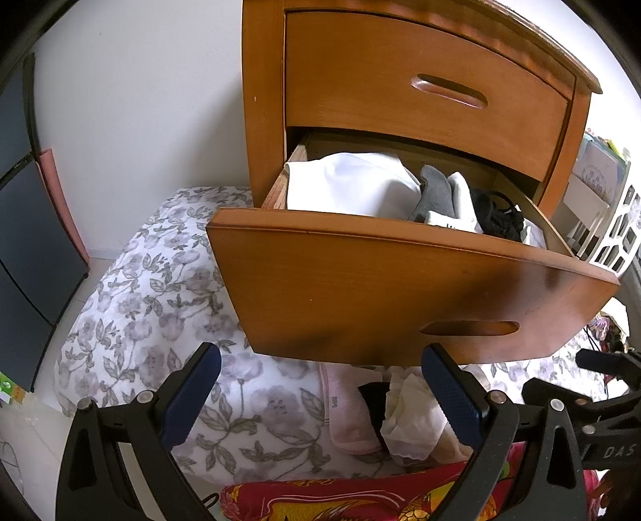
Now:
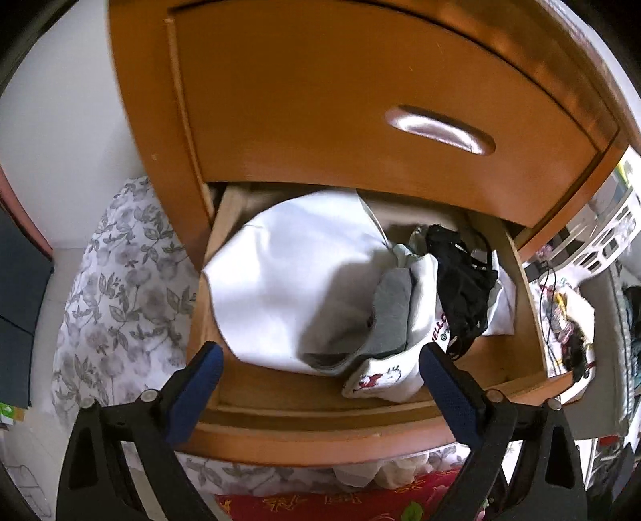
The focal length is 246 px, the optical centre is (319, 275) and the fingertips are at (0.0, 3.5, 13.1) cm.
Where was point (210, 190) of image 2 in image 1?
[286, 142]
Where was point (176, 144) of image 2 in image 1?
[273, 92]
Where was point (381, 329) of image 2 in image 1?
[432, 196]
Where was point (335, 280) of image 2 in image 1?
[386, 190]
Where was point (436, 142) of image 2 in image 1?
[446, 99]
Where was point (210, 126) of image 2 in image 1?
[300, 83]
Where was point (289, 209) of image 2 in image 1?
[347, 155]
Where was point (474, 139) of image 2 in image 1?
[472, 97]
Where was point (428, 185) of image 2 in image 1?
[446, 134]
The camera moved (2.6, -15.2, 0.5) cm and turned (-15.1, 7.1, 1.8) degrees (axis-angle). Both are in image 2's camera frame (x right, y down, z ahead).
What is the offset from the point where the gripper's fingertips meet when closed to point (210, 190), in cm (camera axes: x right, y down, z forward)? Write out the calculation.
Same point in image 1: (286, 142)
Lens distortion: too large to triangulate
Depth by eye ≈ 20.5 cm
Right of the camera ≈ -10.2 cm
Down from the camera ≈ -7.9 cm
Offset = (right, down, depth) - fingertips = (-10.2, -7.9, 20.5) - (0.0, 3.5, 13.1) = (-10.2, -11.4, 7.4) cm
If I closed now, would that point be between the fingertips? no
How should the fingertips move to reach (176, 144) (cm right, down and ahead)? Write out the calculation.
Same point in image 1: (273, 92)
Lens distortion: too large to triangulate
Depth by eye ≈ 14.0 cm
Right of the camera ≈ -10.6 cm
Down from the camera ≈ -9.7 cm
Offset = (right, down, depth) - fingertips = (-10.6, -9.7, 14.0) - (0.0, 3.5, 13.1) = (-10.6, -13.2, 0.9) cm
If I closed now, would that point be between the fingertips? no
